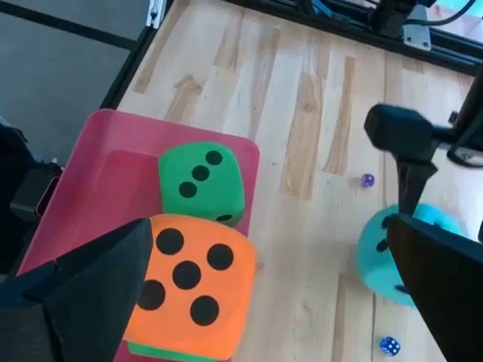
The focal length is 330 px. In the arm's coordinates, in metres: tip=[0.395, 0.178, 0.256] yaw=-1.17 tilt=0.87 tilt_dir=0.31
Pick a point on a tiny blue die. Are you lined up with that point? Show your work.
Tiny blue die: pixel (390, 346)
Where the gripper would land if lowered straight down: (245, 292)
Error right in the image ≈ 0.173 m
Error up in the image ≈ -0.023 m
Image right, in the arm's axes = (cos(yaw), sin(yaw)) = (cos(-1.17), sin(-1.17)) = (0.390, -0.921)
Image up, in the arm's axes = (-sin(yaw), cos(yaw)) = (0.921, 0.390)
Move = error right × image right + error up × image up = 0.173 × (0.390, -0.921) + (-0.023) × (0.921, 0.390) = (0.046, -0.168) m
New position = tip + move = (0.395, 0.178) + (0.046, -0.168) = (0.441, 0.010) m
Distance to move = √(0.046² + (-0.168)²) = 0.174 m
Lined up (within 0.02 m)? 0.174 ≥ 0.02, so no
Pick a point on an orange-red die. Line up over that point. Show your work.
Orange-red die: pixel (189, 313)
Where the gripper would land if lowered straight down: (245, 292)
Error right in the image ≈ -0.033 m
Error up in the image ≈ -0.013 m
Image right, in the arm's axes = (cos(yaw), sin(yaw)) = (cos(-1.17), sin(-1.17)) = (0.390, -0.921)
Image up, in the arm's axes = (-sin(yaw), cos(yaw)) = (0.921, 0.390)
Move = error right × image right + error up × image up = -0.033 × (0.390, -0.921) + (-0.013) × (0.921, 0.390) = (-0.025, 0.025) m
New position = tip + move = (0.395, 0.178) + (-0.025, 0.025) = (0.370, 0.203) m
Distance to move = √((-0.025)² + 0.025²) = 0.035 m
Lined up before moving (within 0.02 m)? 0.035 ≥ 0.02, so no
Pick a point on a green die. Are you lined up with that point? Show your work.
Green die: pixel (200, 176)
Where the gripper would land if lowered straight down: (245, 292)
Error right in the image ≈ -0.037 m
Error up in the image ≈ 0.118 m
Image right, in the arm's axes = (cos(yaw), sin(yaw)) = (cos(-1.17), sin(-1.17)) = (0.390, -0.921)
Image up, in the arm's axes = (-sin(yaw), cos(yaw)) = (0.921, 0.390)
Move = error right × image right + error up × image up = -0.037 × (0.390, -0.921) + 0.118 × (0.921, 0.390) = (0.094, 0.080) m
New position = tip + move = (0.395, 0.178) + (0.094, 0.080) = (0.489, 0.258) m
Distance to move = √(0.094² + 0.080²) = 0.123 m
Lined up (within 0.02 m)? 0.123 ≥ 0.02, so no
